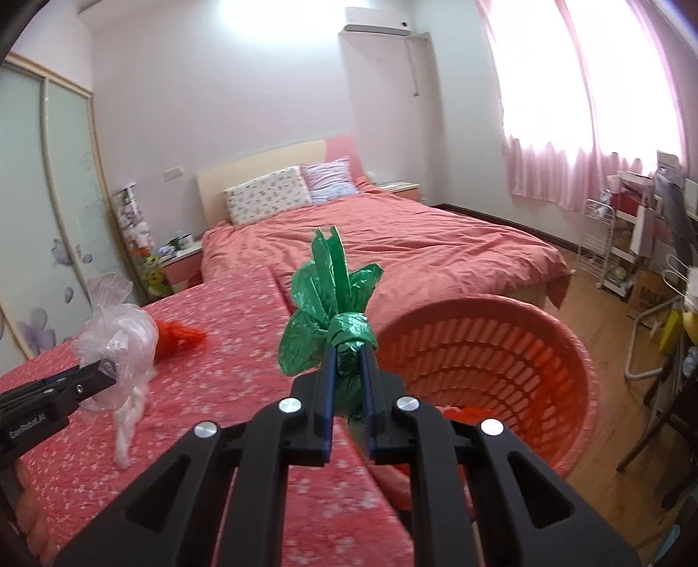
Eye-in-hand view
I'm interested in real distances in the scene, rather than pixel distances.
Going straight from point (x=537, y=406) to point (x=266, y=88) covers 2.77 metres.
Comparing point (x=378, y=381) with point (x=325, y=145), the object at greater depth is point (x=325, y=145).
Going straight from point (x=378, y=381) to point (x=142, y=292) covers 2.82 metres.
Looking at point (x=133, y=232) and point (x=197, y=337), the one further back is point (x=133, y=232).
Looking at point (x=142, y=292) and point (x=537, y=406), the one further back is point (x=142, y=292).
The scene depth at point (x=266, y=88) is 1.97 metres.
